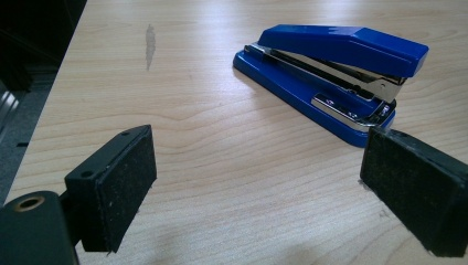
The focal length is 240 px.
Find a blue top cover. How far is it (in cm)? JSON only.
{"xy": [363, 48], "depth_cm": 14.6}
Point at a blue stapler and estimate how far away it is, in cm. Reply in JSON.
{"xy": [337, 70], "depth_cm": 17.1}
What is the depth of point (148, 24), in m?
0.27
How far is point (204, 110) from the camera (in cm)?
17.6
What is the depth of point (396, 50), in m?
0.14
